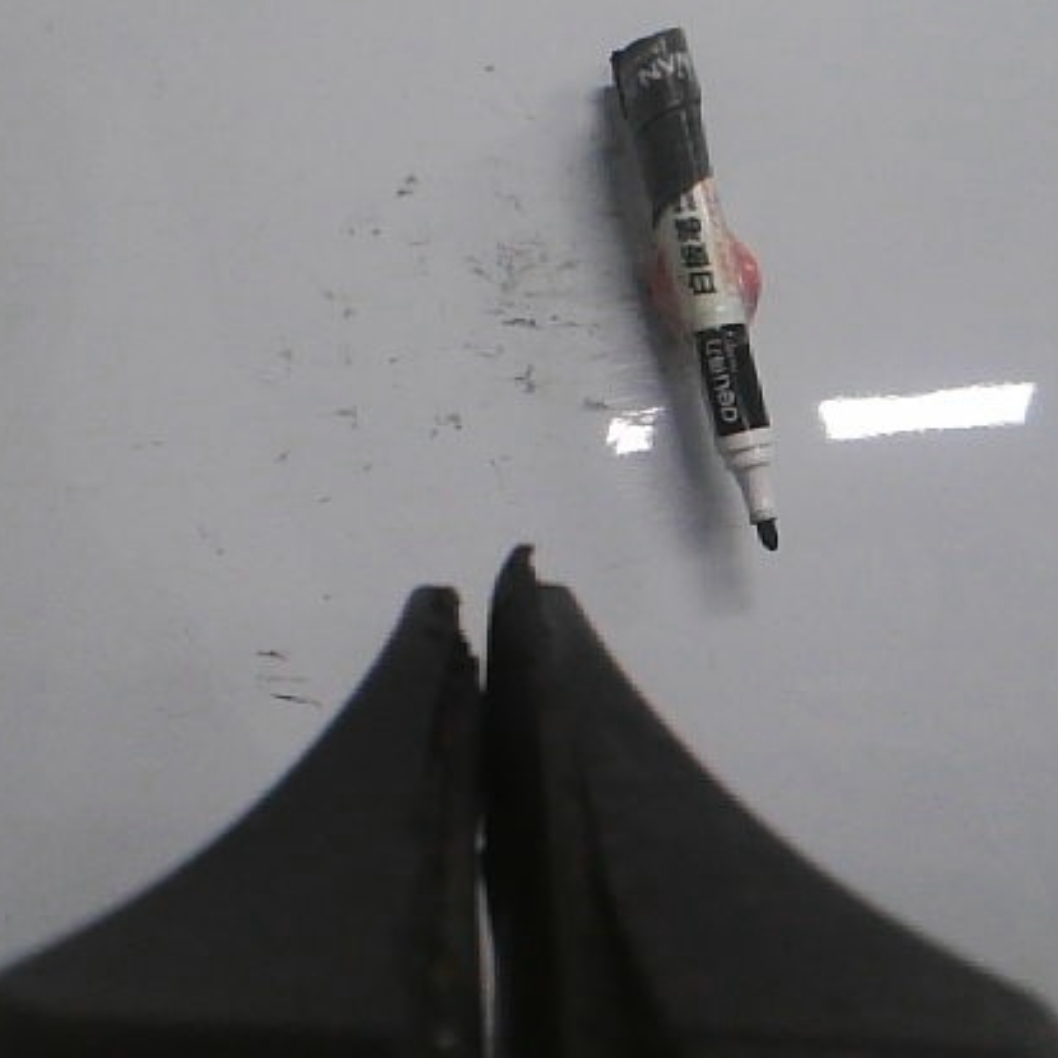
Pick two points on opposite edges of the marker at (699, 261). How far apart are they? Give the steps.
Actual size ≈ 12.5 cm
Edge pixels: (632, 43), (774, 501)
Size in the image = √((774 − 632)² + (501 − 43)²) = 480 px
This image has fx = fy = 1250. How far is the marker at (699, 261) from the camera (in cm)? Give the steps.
Depth = focal length × actual size ÷ size in the image = 1250 × 12.5 ÷ 480 = 32.6 cm
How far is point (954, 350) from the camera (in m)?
0.35
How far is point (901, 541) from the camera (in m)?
0.34
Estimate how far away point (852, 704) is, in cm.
33.8
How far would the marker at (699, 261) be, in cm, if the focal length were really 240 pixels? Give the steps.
Depth = focal length × actual size ÷ size in the image = 240 × 12.5 ÷ 480 = 6.2 cm
